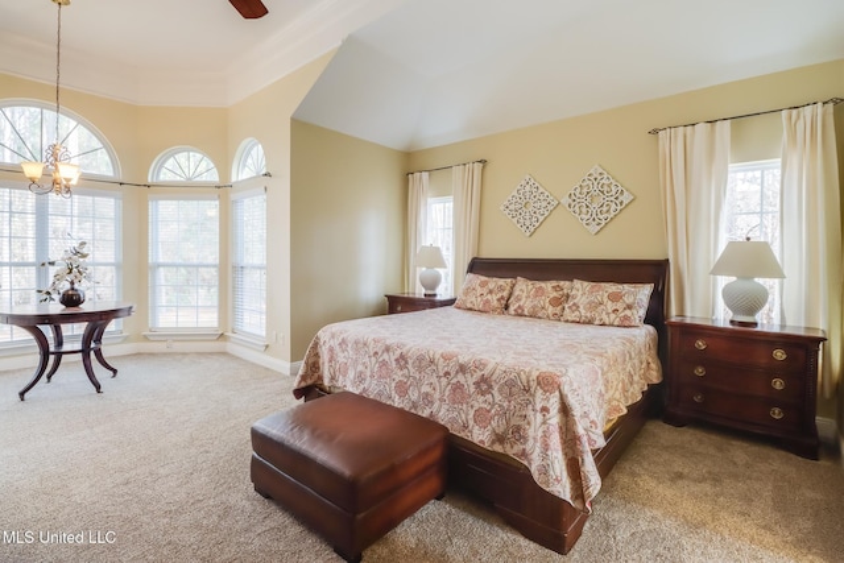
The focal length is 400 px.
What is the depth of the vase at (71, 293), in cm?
366.4
